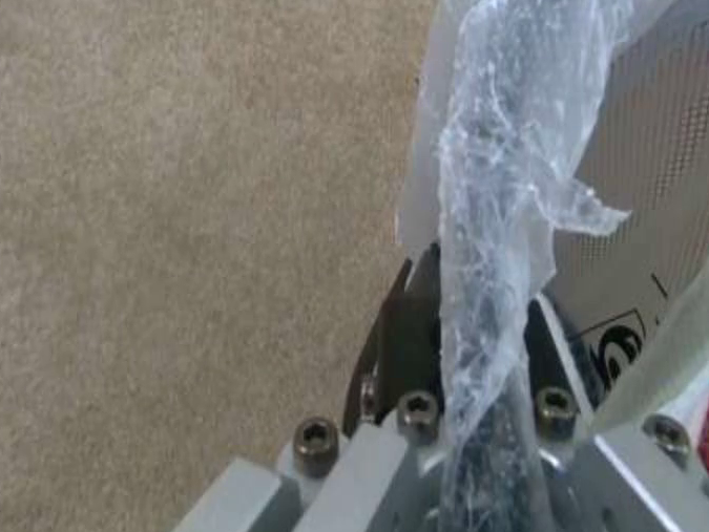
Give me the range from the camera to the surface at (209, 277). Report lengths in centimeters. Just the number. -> 36.8
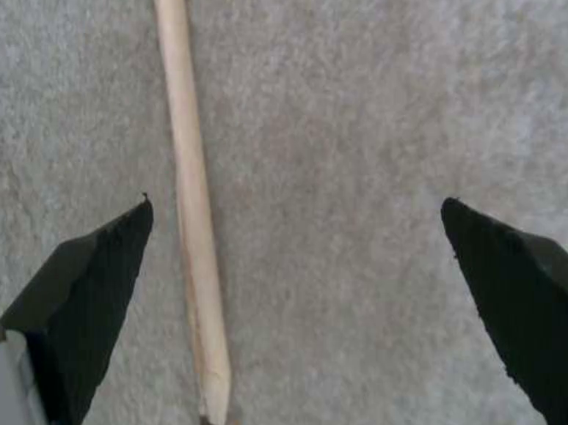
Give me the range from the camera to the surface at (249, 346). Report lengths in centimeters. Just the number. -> 19.9
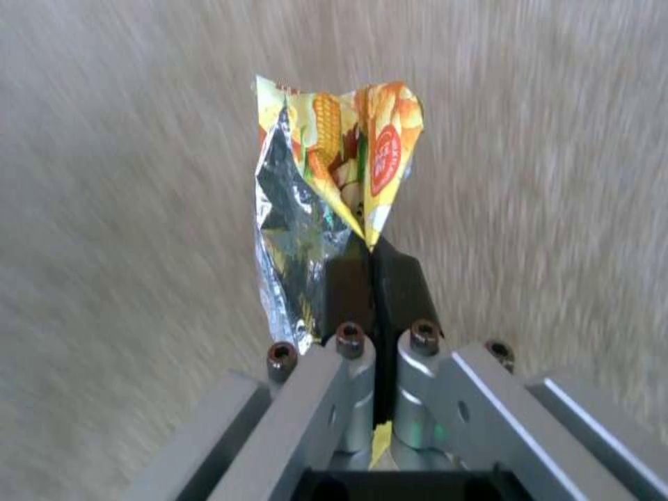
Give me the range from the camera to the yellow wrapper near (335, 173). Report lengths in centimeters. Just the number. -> 13.3
